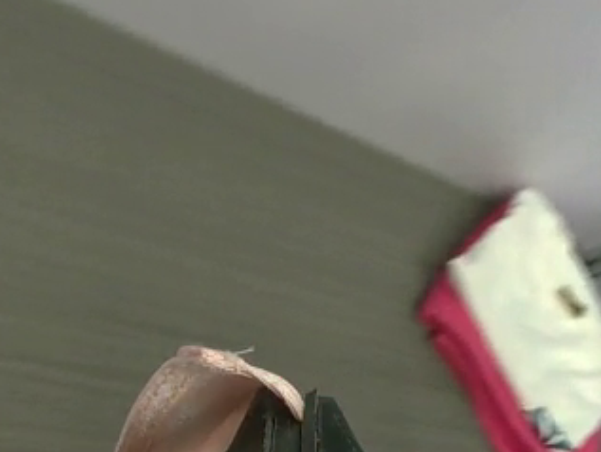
depth difference (the point at 427,139 farther than the point at 10,173): 9 in
nearer of the point at 184,78 and the point at 91,247: The point at 91,247
distance camera to the point at 446,306: 30 in
distance the point at 522,133 to the point at 184,78: 14 in
range to the point at 268,52: 27 in
